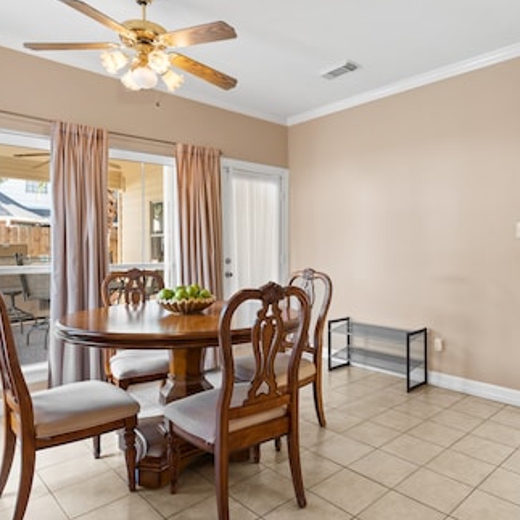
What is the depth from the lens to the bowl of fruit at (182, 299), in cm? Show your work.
Opposite edges: (158, 302), (214, 297)
Physical size across the line of sight ≈ 33.8 cm
Size in the image = √((214 - 158)² + (302 - 297)²) = 56 px
Focal length ≈ 430 px
Depth = focal length × physical size / size in the image = 430 × 33.8 / 56 = 259.5 cm
